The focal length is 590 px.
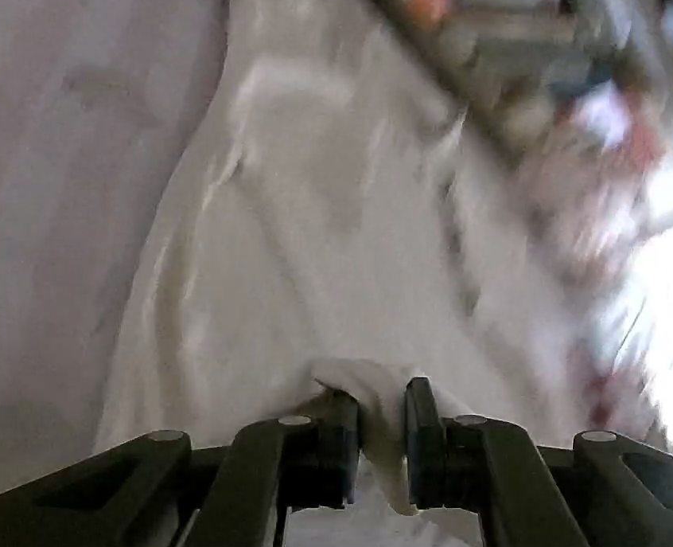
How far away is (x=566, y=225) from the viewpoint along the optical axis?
892mm

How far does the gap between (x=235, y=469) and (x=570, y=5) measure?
0.885 metres

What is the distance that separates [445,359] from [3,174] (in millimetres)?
354

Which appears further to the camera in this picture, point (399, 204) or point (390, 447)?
point (399, 204)

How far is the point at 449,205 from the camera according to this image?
0.619 meters

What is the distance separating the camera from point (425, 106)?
2.275 feet

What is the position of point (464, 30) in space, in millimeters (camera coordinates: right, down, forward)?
(175, -337, 766)

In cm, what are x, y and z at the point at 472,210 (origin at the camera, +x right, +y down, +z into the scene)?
(15.7, -7.3, 67.7)

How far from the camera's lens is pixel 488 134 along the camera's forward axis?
892mm

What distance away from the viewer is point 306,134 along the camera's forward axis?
430 millimetres

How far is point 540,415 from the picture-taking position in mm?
612

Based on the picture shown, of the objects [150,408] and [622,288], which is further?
[622,288]

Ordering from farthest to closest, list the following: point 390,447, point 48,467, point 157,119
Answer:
point 157,119
point 48,467
point 390,447

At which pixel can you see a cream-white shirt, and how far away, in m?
[269,195], 0.360 m

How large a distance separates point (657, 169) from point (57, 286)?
1122 mm

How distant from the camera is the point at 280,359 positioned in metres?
0.311

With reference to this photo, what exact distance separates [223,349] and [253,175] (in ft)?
0.394

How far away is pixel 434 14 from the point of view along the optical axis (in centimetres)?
72.5
